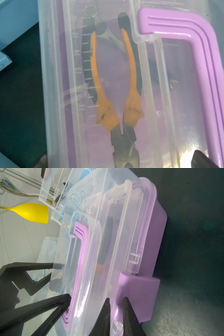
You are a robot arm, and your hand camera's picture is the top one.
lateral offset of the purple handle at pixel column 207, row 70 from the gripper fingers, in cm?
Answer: Close to 6.0 cm to the right.
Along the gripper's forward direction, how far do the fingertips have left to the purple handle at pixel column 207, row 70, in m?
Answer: I'd say 0.031 m.
